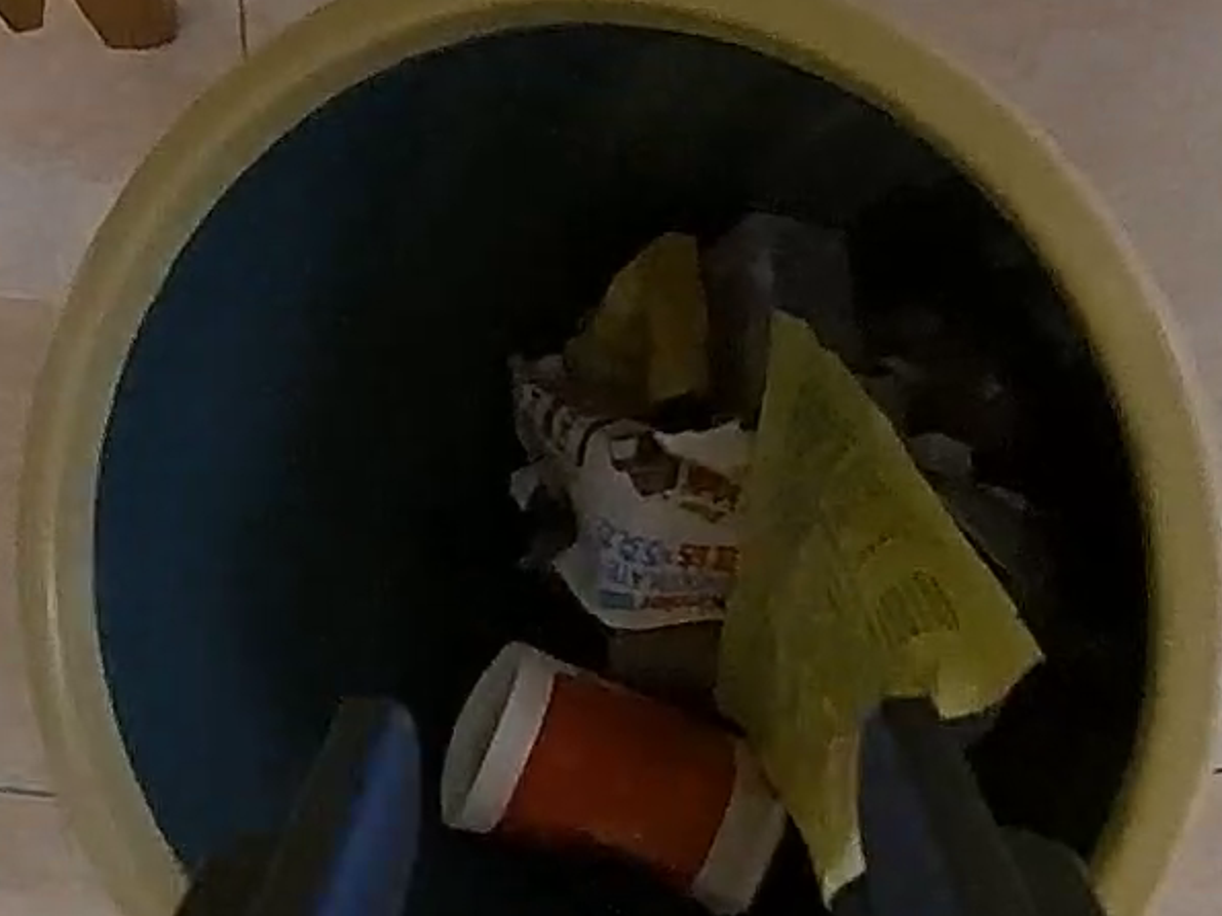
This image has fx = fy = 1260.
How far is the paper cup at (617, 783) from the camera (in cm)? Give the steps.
Physical size ≈ 4.1 cm
Edge pixels: (596, 851), (646, 695)
Size in pixels = √((646 − 596)² + (851 − 695)²) = 164 px
Distance from the camera = focal length × physical size ÷ size in pixels = 1260 × 4.1 ÷ 164 = 31.5 cm
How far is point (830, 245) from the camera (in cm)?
36.7
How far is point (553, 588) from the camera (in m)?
0.417
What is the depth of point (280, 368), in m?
0.293
